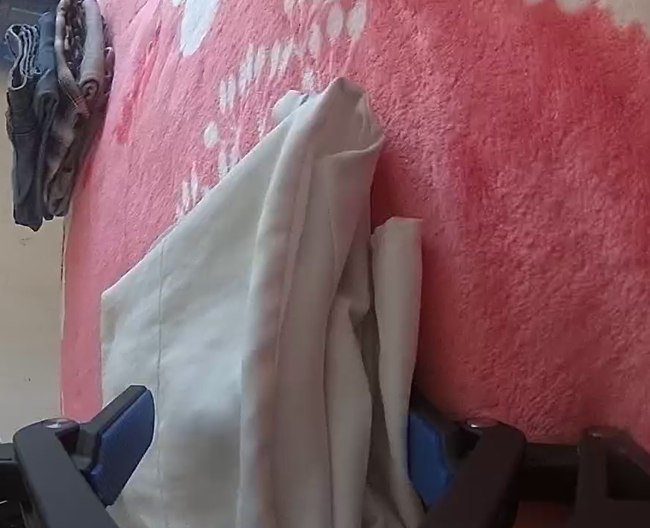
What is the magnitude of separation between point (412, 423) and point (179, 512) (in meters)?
0.085

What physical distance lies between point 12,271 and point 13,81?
3.095ft

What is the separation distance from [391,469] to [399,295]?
4.1cm

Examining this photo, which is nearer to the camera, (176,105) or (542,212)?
(542,212)

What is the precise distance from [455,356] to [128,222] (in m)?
0.357

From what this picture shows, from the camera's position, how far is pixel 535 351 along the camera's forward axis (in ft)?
0.381

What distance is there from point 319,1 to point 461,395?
175mm

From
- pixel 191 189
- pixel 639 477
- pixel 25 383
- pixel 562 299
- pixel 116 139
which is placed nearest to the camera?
pixel 639 477

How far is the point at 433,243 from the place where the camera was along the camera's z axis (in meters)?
0.146

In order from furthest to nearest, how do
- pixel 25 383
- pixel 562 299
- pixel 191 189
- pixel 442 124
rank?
pixel 25 383, pixel 191 189, pixel 442 124, pixel 562 299

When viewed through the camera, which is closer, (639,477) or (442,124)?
(639,477)

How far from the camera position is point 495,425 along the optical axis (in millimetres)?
98

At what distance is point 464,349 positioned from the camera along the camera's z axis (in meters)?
0.131

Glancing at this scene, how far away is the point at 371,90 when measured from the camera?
18.1 cm

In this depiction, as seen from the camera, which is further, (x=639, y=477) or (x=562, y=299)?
(x=562, y=299)

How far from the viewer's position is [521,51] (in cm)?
12.9

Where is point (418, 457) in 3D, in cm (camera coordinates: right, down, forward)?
(2.0, 4.0, 10.9)

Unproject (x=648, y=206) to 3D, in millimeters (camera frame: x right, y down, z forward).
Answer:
(65, -11, 98)

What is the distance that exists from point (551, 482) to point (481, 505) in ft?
0.063

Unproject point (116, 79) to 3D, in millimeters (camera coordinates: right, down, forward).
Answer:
(-245, -223, 609)

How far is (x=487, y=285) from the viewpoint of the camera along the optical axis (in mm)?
130

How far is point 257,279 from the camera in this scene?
12.5cm

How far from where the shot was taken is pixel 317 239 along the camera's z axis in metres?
0.127
